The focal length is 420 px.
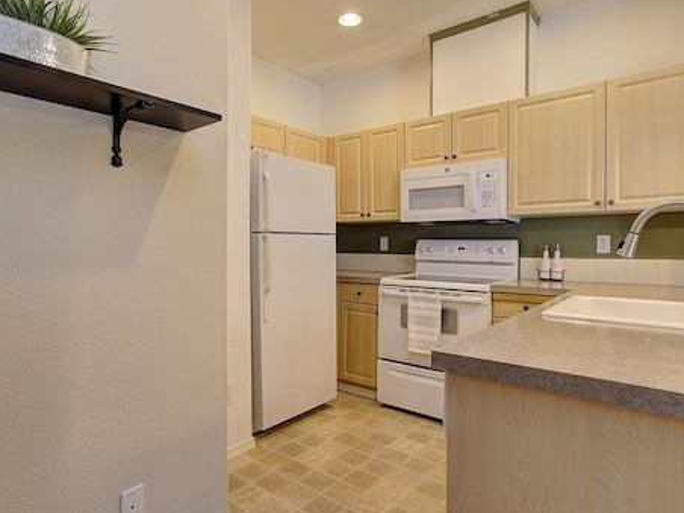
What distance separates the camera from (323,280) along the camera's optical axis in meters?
2.94

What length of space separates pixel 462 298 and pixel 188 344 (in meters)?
1.82

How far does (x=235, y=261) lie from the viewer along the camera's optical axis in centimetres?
234

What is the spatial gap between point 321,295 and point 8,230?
82.6 inches

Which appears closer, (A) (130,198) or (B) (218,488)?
(A) (130,198)

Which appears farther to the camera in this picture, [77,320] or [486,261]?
[486,261]

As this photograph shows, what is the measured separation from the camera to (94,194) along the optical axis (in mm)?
1141

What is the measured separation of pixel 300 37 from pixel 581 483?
324 cm

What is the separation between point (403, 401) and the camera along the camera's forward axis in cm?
293

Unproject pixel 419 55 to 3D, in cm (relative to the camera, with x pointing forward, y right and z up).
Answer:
(356, 64, 170)

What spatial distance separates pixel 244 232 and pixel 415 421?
1.68m

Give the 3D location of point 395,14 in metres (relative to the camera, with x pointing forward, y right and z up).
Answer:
(2.91, 0.36, 1.68)

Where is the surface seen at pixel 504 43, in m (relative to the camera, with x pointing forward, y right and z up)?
(2.94, 1.10, 1.47)

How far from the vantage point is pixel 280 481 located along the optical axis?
2055mm

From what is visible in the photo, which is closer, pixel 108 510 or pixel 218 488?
pixel 108 510

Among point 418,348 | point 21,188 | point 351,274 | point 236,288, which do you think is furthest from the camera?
point 351,274

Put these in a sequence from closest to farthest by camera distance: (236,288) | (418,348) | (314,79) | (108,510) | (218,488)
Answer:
(108,510)
(218,488)
(236,288)
(418,348)
(314,79)

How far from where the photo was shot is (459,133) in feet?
9.88

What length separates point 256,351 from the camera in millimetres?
2524

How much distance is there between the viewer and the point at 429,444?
2501 mm

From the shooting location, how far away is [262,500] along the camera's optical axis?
6.23ft

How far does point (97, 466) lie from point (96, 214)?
2.38 feet

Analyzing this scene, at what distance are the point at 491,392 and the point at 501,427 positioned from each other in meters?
0.07
